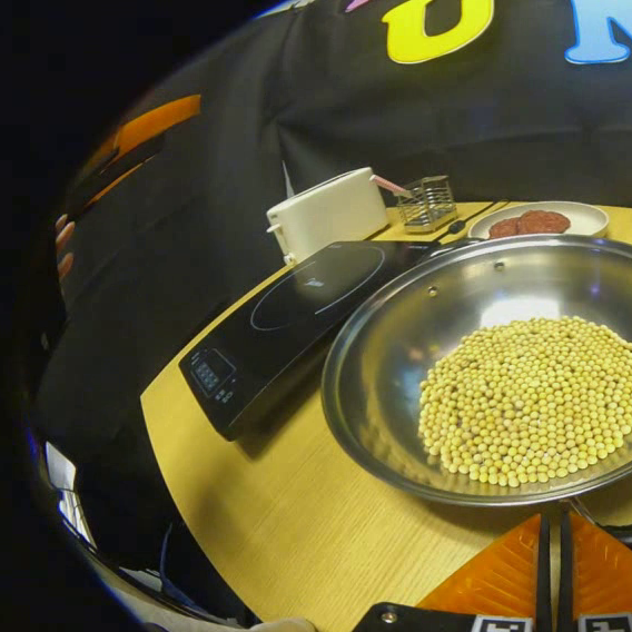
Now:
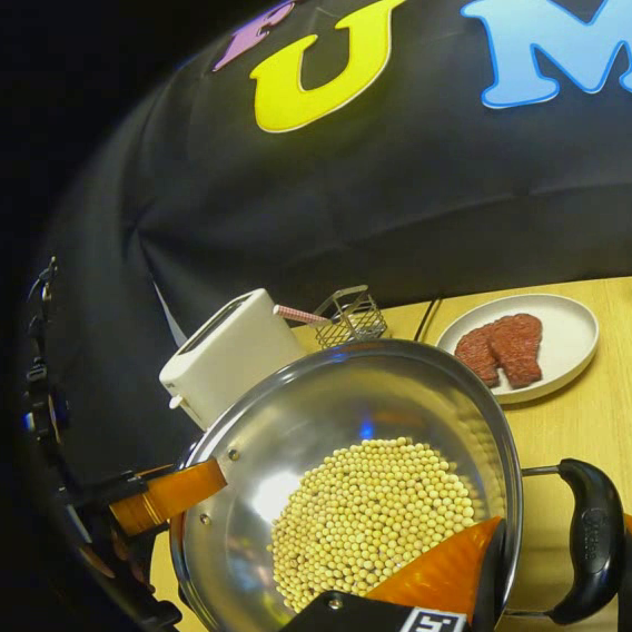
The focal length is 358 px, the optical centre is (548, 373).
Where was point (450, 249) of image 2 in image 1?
[524, 165]
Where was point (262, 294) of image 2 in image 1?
[366, 170]
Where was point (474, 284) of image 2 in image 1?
[537, 194]
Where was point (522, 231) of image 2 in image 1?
[585, 160]
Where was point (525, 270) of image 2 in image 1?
[582, 193]
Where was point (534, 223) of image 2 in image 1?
[596, 154]
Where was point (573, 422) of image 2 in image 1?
hidden
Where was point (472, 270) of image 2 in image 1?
[539, 186]
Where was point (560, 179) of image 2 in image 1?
[622, 122]
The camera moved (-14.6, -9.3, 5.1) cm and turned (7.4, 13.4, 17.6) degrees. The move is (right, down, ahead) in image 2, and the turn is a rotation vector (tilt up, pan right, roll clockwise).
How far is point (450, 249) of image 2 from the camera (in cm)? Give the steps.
Match in image 1: (524, 165)
Lens distortion: too large to triangulate
Estimated depth: about 54.0 cm
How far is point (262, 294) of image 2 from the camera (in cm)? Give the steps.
Match in image 1: (366, 170)
Lens distortion: too large to triangulate
Estimated depth: about 39.9 cm
